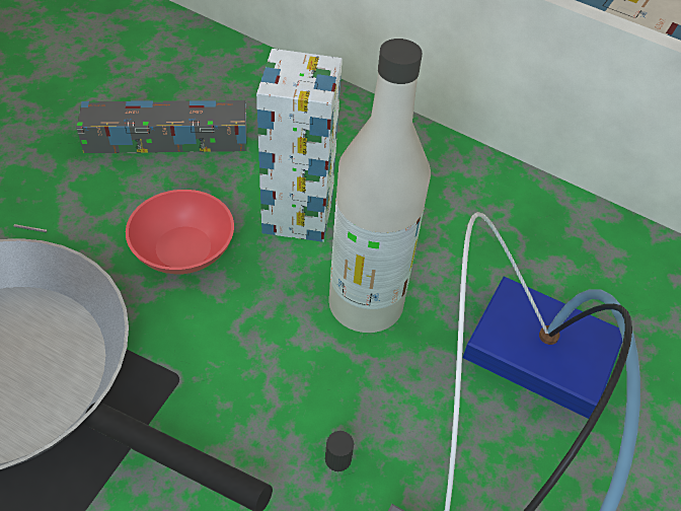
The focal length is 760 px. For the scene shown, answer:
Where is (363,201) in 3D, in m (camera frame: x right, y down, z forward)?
(0.018, -0.043, 0.601)

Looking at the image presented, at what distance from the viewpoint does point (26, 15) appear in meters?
1.034

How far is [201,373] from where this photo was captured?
70.2 centimetres

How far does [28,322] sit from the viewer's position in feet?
2.365

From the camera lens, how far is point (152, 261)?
2.518 feet

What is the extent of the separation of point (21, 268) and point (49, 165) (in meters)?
0.165

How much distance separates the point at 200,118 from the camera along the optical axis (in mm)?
863

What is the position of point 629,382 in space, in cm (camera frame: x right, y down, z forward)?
(20.6, 9.0, 53.4)

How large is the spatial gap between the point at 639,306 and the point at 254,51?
0.585 meters

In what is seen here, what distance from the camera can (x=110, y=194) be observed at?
2.744 feet

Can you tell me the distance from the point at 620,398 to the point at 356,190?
1.090 feet

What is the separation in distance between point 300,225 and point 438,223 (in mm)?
156

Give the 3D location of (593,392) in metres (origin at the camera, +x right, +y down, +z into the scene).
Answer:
(0.228, 0.124, 0.678)

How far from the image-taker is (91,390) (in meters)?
0.680

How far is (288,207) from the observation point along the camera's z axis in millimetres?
774

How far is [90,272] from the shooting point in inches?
28.39

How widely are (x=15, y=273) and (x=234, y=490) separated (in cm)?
33.6
